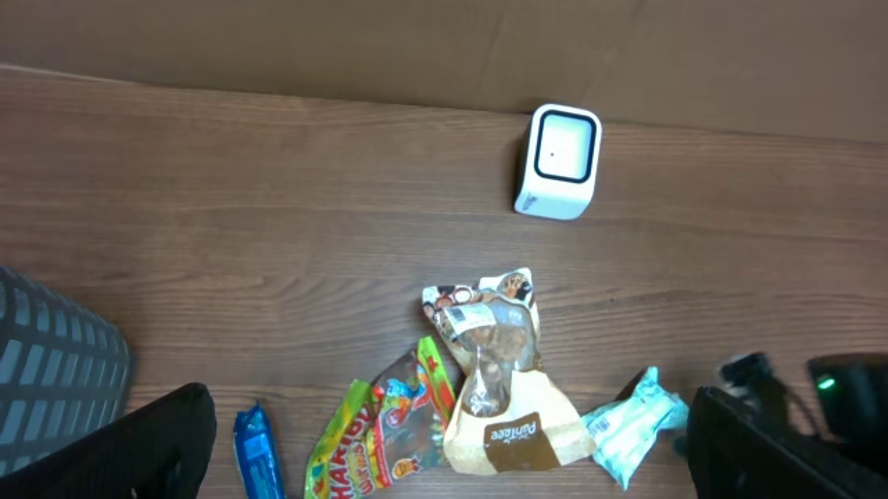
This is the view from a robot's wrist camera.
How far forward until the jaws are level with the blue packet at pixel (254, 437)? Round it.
Roughly 9 inches.
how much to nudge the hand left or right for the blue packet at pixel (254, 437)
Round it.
That's 7 inches to the left.
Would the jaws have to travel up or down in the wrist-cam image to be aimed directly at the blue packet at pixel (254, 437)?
Down in the wrist-cam view.
